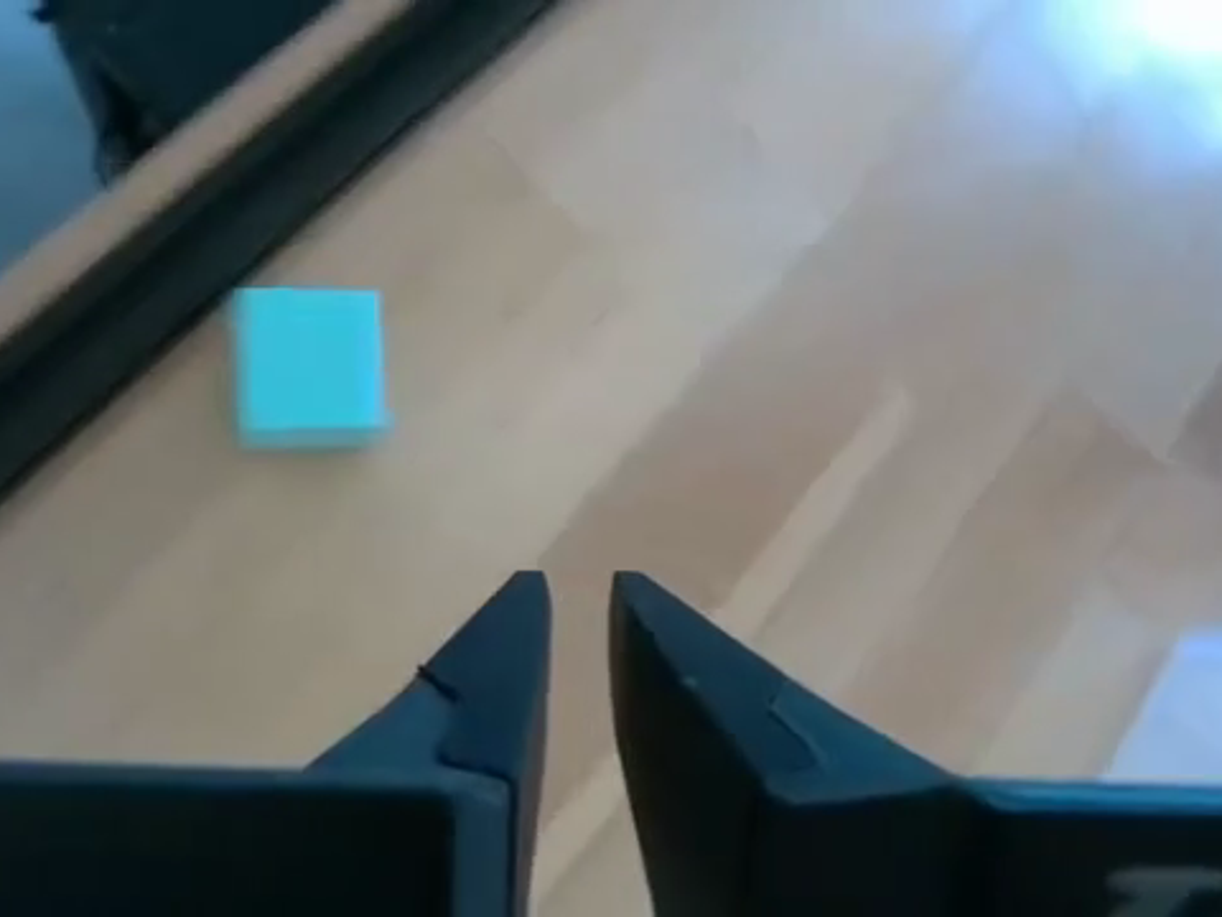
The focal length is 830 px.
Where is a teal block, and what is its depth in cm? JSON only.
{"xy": [311, 403], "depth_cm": 18.1}
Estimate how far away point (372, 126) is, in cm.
20.3
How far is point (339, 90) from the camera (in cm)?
19.9
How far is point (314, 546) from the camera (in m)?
0.197
